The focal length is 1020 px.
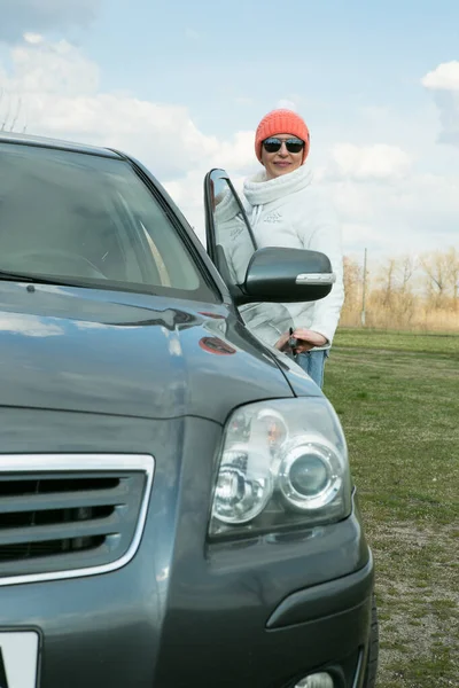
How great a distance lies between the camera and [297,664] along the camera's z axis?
71.4 inches

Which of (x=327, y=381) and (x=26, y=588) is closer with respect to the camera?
(x=26, y=588)

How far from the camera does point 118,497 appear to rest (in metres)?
1.76

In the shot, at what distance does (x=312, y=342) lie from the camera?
4180 millimetres

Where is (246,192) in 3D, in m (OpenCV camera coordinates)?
(0.08, -0.69, 4.62)

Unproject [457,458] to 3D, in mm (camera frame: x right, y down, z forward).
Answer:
(1685, 845, 7555)

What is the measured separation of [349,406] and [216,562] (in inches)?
369

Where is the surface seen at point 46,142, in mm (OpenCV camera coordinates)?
(-633, -697, 3533)

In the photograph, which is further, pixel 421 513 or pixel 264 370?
pixel 421 513

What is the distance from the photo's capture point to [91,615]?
1647 mm

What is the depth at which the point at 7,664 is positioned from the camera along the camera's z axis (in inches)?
62.9

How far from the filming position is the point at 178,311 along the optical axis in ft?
8.58

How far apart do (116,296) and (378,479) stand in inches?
165

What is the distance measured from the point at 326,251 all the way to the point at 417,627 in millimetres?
1645

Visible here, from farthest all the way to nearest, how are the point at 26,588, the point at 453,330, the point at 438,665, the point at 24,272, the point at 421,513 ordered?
the point at 453,330 → the point at 421,513 → the point at 438,665 → the point at 24,272 → the point at 26,588

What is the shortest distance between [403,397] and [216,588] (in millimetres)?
10843

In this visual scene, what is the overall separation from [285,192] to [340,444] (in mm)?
2543

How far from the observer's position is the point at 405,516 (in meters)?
5.44

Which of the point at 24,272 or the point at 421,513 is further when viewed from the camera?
the point at 421,513

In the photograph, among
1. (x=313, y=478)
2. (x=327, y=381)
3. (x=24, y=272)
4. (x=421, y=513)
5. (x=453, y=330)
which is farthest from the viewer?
(x=453, y=330)

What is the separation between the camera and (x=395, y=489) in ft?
20.4

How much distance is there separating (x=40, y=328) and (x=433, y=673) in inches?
72.4

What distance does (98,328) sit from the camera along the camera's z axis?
2.23 meters
